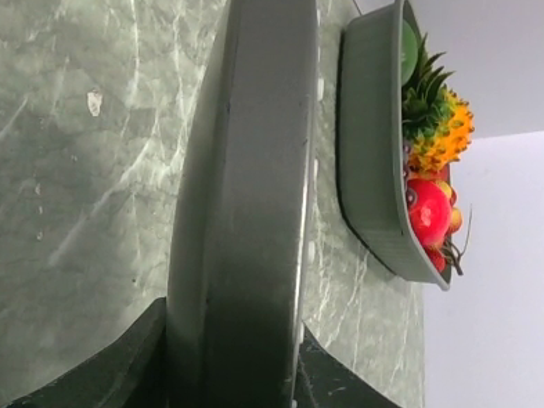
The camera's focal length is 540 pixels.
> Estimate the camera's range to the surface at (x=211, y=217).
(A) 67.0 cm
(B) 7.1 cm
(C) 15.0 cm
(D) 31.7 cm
B
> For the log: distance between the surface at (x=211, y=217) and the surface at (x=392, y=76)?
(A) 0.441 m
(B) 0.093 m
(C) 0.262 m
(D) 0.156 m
A
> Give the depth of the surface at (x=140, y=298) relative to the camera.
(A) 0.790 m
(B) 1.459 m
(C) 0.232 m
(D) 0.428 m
C
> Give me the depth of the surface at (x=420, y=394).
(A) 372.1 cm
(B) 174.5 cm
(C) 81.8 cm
C
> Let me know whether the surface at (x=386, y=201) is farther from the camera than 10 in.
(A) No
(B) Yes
B
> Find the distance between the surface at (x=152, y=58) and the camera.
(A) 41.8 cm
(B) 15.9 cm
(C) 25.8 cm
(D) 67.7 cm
C
